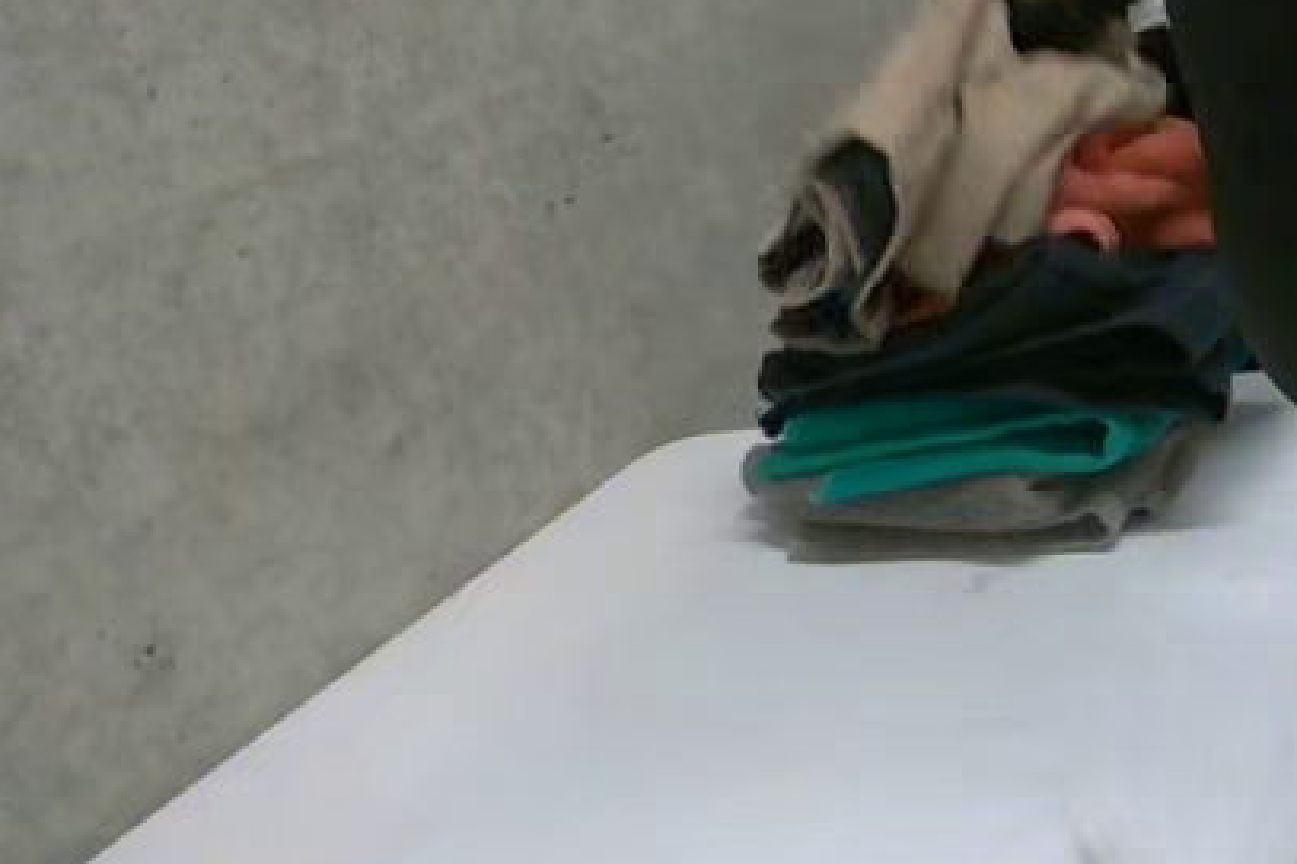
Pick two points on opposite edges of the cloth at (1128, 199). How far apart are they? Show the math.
True span: about 5.7 cm
Opposite edges: (1123, 128), (1132, 246)
Span in the image = sqrt((1132 - 1123)^2 + (246 - 128)^2) = 118 px
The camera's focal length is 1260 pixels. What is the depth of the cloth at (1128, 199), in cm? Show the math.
Distance from the camera = focal length * true span / span in the image = 1260 * 5.7 / 118 = 60.9 cm
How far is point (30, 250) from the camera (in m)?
0.671
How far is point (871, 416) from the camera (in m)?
0.640
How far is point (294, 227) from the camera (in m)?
0.795
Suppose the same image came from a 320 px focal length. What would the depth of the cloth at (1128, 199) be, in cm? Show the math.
Distance from the camera = focal length * true span / span in the image = 320 * 5.7 / 118 = 15.5 cm
